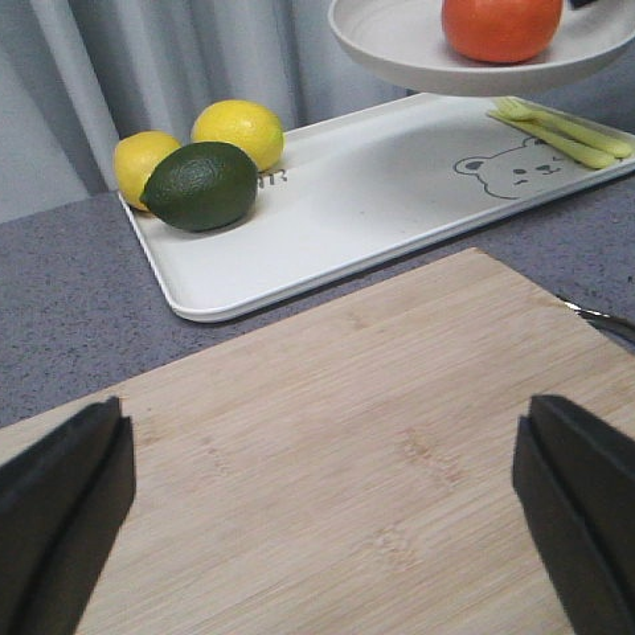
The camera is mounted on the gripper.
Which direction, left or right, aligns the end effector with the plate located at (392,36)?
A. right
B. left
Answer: A.
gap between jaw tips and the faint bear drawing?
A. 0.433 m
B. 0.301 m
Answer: A.
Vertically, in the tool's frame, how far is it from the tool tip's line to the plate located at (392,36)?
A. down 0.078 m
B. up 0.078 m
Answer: B.
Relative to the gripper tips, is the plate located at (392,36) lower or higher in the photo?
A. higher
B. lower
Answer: A.
